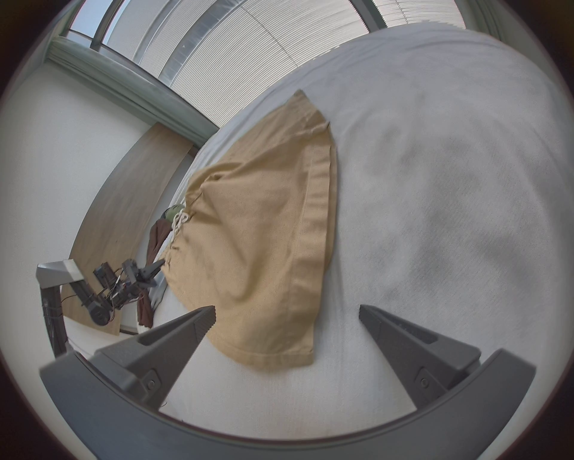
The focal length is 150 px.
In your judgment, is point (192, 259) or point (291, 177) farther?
point (192, 259)

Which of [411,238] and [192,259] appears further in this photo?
[192,259]

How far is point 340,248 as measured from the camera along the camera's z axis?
0.11m

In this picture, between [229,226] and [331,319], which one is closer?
[331,319]

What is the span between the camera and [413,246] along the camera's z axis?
0.08 meters

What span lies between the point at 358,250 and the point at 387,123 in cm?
13.2

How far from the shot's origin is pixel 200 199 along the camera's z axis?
292 millimetres

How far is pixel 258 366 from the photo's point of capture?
107mm

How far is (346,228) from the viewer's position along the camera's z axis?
0.11m

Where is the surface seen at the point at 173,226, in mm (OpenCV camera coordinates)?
(-325, -11, 383)

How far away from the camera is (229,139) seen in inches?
20.79

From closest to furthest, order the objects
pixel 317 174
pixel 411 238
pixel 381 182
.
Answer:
pixel 411 238 < pixel 381 182 < pixel 317 174

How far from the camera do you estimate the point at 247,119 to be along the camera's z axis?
518 millimetres

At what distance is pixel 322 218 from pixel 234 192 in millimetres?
118

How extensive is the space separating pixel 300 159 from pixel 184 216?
354 millimetres

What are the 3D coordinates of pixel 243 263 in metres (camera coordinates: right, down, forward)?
(-0.048, 0.037, 0.168)

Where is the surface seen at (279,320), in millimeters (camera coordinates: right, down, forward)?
(-5, 64, 101)

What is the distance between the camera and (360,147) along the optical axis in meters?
0.13

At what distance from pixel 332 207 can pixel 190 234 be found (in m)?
0.30

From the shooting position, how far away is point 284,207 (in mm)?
163

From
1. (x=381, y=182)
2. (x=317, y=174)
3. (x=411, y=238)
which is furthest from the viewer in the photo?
(x=317, y=174)

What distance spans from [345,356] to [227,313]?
0.13m

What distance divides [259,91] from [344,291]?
1306mm
